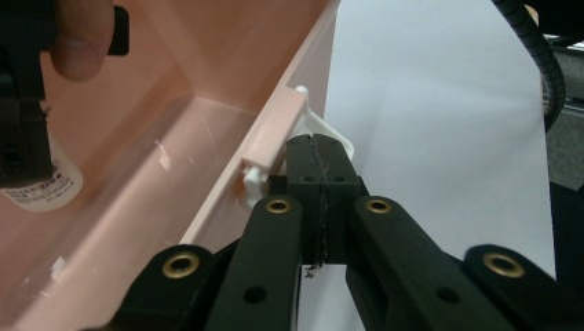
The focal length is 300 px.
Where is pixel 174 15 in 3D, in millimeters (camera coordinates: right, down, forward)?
(-85, -108, 214)

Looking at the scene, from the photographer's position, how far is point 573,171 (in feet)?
2.840

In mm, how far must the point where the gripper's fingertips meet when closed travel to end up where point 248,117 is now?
167

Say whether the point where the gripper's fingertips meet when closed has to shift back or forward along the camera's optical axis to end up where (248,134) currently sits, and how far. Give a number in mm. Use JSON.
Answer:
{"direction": "back", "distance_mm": 20}

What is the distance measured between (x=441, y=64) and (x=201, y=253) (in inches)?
12.44

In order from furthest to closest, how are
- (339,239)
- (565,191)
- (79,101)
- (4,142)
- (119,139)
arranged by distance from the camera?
(565,191) → (119,139) → (79,101) → (4,142) → (339,239)

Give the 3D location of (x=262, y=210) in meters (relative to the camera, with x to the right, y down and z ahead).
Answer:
(-0.007, 0.011, 0.073)

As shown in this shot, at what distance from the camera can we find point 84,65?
3.74 inches

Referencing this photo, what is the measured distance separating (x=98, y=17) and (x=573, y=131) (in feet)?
4.203

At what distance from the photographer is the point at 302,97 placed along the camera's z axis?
0.316 ft

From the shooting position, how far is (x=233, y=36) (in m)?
0.210

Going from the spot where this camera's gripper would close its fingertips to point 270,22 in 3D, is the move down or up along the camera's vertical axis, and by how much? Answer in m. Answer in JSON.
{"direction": "up", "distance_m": 0.086}

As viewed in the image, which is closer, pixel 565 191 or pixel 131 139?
pixel 131 139

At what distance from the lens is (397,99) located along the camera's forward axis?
0.896 feet

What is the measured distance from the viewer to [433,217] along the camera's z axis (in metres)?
0.210

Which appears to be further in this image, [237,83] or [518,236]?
[237,83]

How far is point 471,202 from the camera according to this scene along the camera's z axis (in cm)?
21.6

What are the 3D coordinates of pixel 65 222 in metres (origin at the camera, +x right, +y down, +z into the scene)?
(-0.160, 0.040, 0.210)

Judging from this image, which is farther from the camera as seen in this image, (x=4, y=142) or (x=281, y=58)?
(x=281, y=58)

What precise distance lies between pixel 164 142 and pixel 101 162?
48 millimetres

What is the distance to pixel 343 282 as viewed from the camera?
18.8 centimetres

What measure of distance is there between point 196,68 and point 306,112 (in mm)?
184

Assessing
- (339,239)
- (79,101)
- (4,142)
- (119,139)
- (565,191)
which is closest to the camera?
(339,239)

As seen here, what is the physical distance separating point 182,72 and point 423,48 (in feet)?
0.800

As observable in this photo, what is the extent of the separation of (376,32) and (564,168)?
2.959 ft

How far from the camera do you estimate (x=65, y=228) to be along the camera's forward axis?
0.684 ft

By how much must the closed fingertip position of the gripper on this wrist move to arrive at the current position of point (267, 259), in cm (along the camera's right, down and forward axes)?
(-0.9, 2.3, -5.0)
